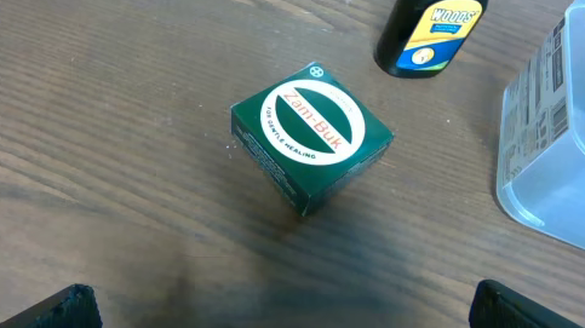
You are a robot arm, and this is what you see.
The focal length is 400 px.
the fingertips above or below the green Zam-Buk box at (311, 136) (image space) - below
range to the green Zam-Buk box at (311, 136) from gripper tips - 12.1 centimeters
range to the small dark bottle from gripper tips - 20.2 centimeters
